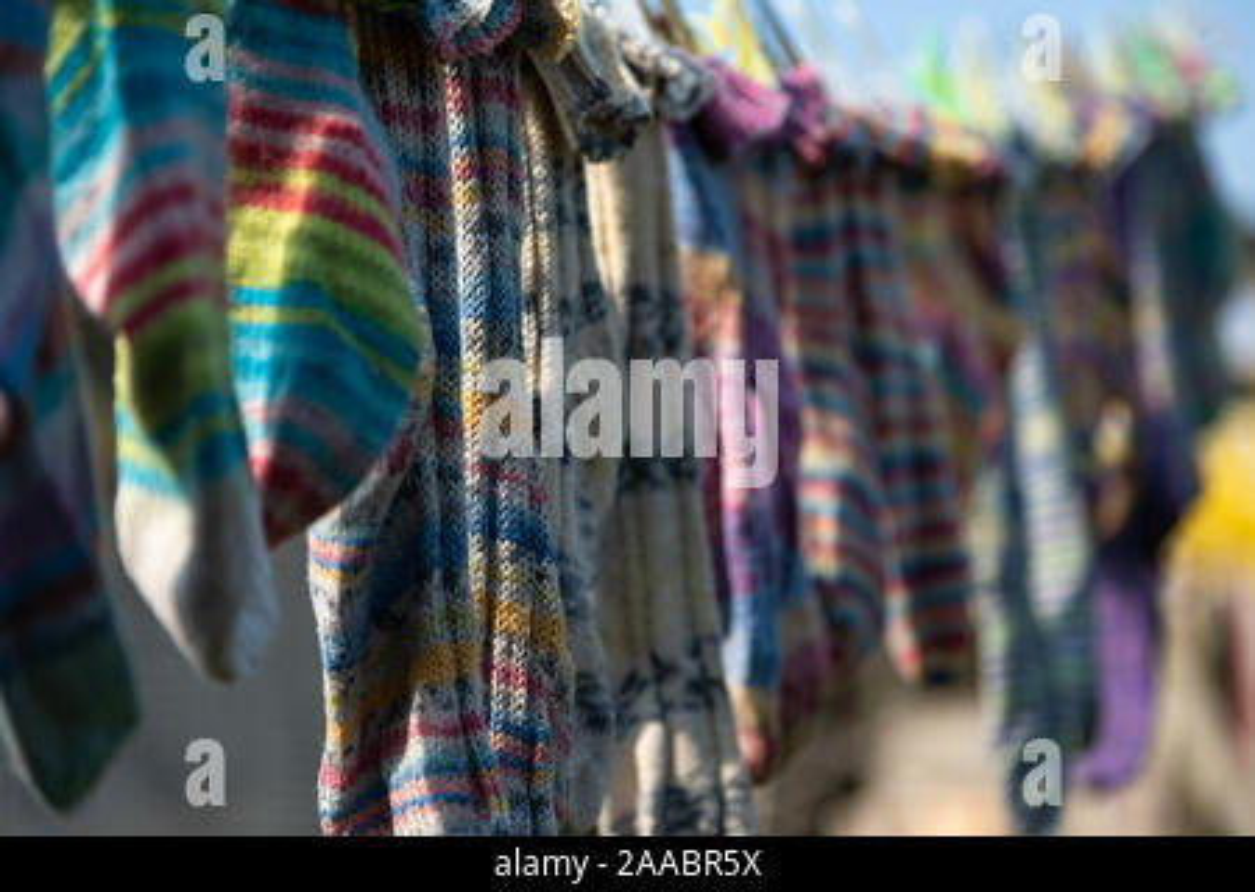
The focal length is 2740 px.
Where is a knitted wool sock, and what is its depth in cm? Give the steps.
Position in the image: (662, 550)
Opposite edges: (645, 76), (679, 829)
Size in the image = sqrt((679 - 645)^2 + (829 - 76)^2) = 754 px
Real size ≈ 36.2 cm
Depth = focal length * real size / size in the image = 2740 * 36.2 / 754 = 131.5 cm
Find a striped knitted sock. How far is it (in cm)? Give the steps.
Position in the image: (508, 478)
Opposite edges: (475, 59), (536, 829)
Size in the image = sqrt((536 - 475)^2 + (829 - 59)^2) = 772 px
Real size ≈ 32.9 cm
Depth = focal length * real size / size in the image = 2740 * 32.9 / 772 = 116.8 cm
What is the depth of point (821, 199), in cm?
153.6
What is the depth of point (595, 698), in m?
1.231
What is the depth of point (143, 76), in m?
0.987
